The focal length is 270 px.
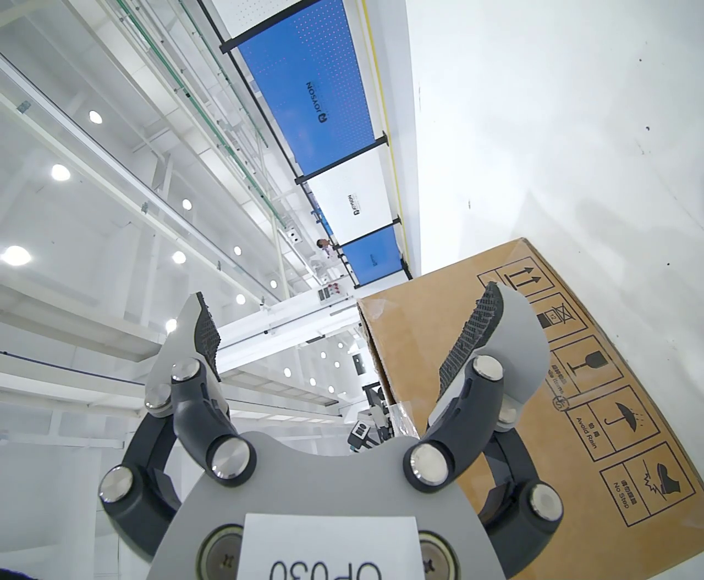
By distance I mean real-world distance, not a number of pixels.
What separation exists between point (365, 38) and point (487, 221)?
2.850 meters

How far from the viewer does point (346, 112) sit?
8.934 feet

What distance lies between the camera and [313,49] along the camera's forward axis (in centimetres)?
221.0

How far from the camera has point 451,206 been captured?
1.142 ft

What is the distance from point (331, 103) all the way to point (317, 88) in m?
0.206

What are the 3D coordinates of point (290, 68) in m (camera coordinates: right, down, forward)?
(-0.440, -1.920, 2.284)

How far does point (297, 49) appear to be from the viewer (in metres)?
2.186

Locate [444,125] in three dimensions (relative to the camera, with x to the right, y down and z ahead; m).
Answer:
(0.113, -0.165, 0.269)

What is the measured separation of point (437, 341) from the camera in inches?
8.25

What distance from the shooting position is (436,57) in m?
0.224

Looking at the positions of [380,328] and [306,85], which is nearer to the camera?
[380,328]

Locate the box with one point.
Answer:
(549,383)

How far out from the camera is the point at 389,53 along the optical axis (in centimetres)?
190.7

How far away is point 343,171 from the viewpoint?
126.09 inches

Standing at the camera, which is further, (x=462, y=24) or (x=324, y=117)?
(x=324, y=117)

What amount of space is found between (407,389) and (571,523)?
12.6cm

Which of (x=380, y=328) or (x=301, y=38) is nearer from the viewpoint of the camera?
(x=380, y=328)

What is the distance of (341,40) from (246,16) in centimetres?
80.4
